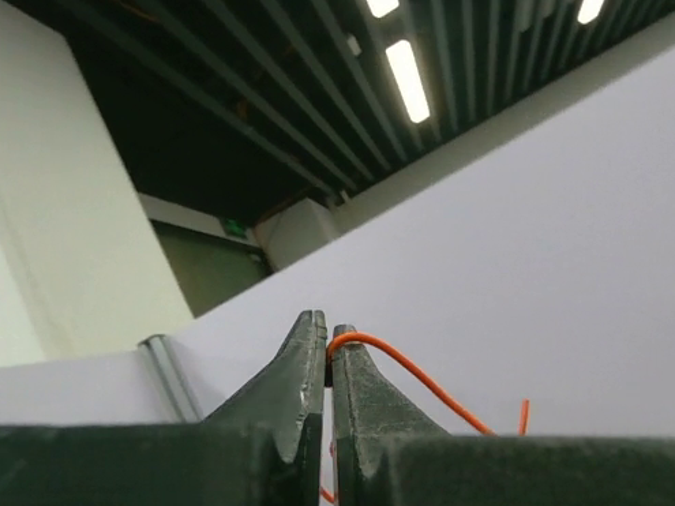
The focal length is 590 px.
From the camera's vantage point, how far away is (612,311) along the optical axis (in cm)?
68.1

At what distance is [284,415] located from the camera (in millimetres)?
85

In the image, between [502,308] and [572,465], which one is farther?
[502,308]

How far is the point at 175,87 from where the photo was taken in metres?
2.331

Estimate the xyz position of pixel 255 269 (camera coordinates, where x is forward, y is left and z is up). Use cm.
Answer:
(403.2, 55.8, -11.2)

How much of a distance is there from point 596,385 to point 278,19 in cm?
182.8

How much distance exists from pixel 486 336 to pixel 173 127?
2173 millimetres

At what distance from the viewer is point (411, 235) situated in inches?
29.01

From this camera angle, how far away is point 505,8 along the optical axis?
2.975 metres

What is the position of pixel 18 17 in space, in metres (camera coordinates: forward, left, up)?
(1.504, 0.823, 0.609)

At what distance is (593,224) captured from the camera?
692 mm

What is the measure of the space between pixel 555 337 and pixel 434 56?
8.718ft

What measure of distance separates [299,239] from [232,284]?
776 millimetres

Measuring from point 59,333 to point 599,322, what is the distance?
0.855 meters

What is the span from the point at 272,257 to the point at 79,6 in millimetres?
2650

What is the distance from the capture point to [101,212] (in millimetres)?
1368

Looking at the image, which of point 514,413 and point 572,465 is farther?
point 514,413

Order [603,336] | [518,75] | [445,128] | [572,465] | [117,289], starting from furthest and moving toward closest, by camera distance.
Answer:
[445,128] → [518,75] → [117,289] → [603,336] → [572,465]

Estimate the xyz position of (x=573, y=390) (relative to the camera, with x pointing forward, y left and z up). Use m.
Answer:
(0.684, -0.275, -0.160)

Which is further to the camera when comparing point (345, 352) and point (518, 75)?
point (518, 75)

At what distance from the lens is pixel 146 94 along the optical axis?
2.261 metres

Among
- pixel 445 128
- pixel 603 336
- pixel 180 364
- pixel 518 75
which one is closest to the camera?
pixel 603 336

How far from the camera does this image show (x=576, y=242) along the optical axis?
2.281 feet
